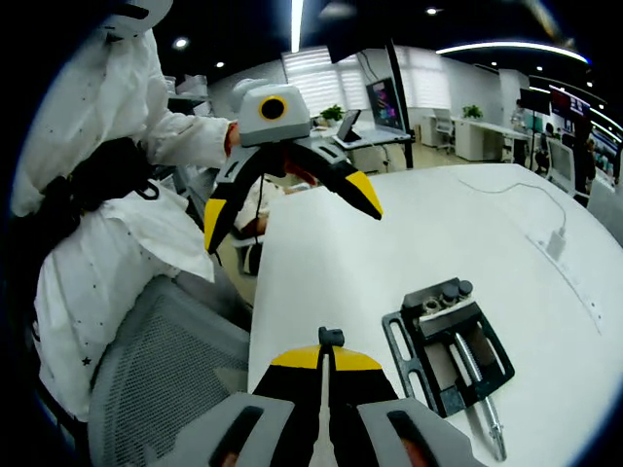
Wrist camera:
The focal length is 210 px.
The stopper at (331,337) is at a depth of 12.1 cm.
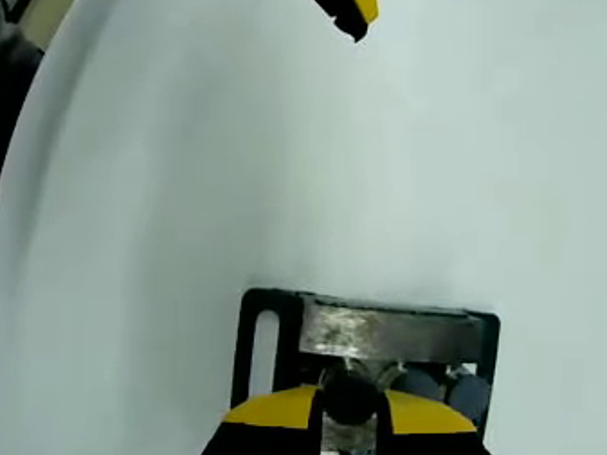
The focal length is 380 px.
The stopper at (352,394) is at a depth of 11.7 cm.
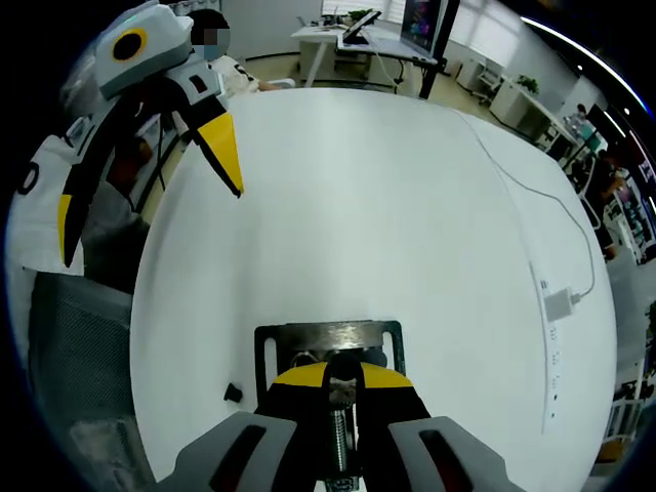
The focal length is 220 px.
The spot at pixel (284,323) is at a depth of 19.3 cm.
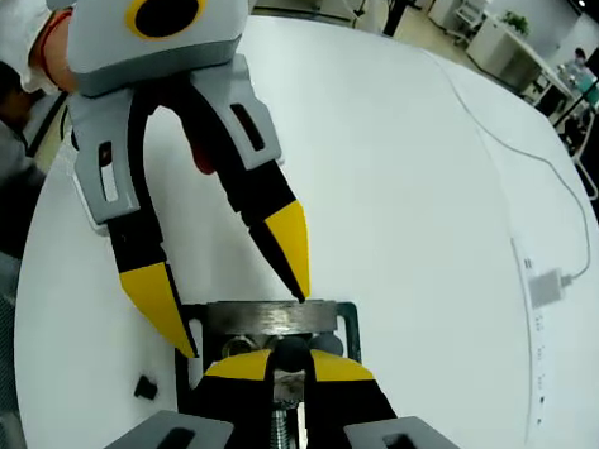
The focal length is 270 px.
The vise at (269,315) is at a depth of 15.0 cm.
